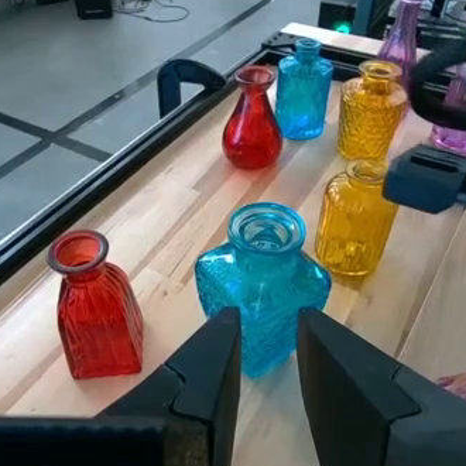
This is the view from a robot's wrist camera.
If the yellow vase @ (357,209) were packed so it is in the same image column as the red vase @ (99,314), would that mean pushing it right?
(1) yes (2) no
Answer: 2
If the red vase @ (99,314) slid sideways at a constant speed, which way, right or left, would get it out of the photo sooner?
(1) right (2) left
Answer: 2
